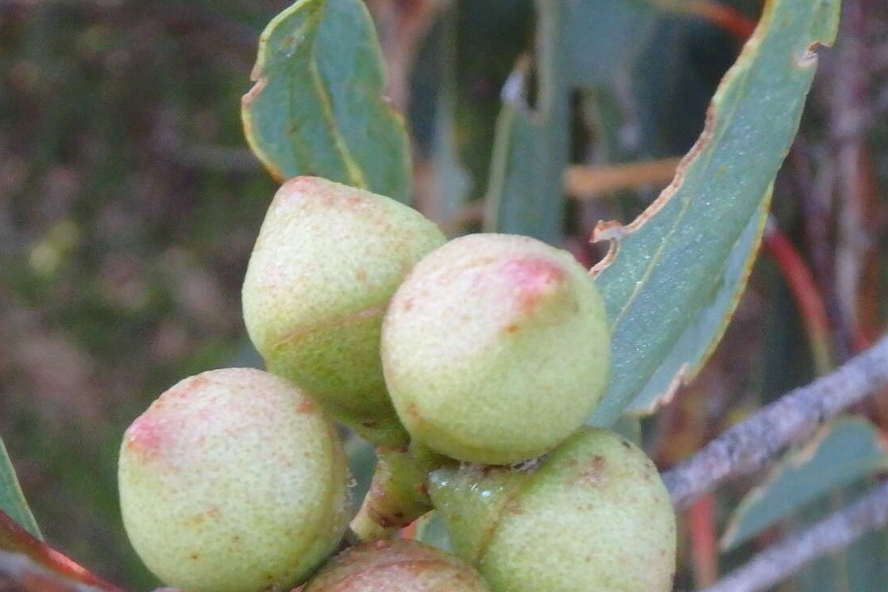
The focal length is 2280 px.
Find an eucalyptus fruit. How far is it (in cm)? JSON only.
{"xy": [330, 288], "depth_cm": 14.9}
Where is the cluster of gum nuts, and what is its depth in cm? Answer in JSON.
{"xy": [440, 438], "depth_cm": 14.4}
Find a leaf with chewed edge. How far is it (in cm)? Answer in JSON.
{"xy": [716, 189], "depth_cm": 15.9}
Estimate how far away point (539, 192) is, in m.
0.233
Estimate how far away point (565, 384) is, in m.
0.141
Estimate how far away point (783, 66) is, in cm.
15.6
